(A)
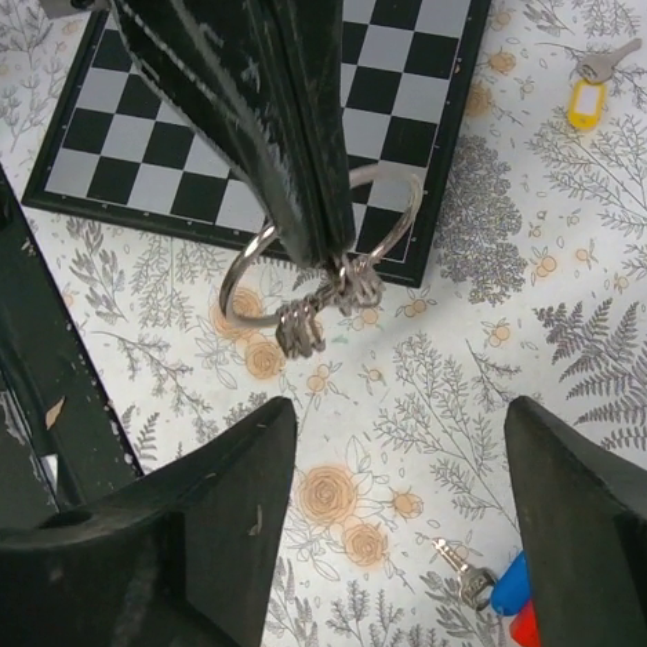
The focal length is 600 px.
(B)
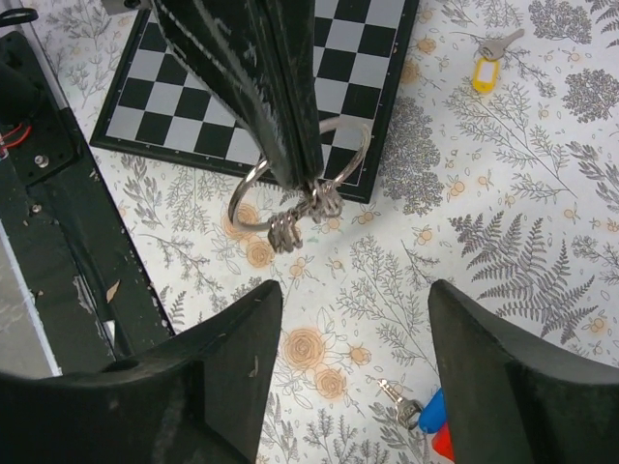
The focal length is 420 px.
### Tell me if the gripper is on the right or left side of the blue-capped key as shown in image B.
left

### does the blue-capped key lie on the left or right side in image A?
right

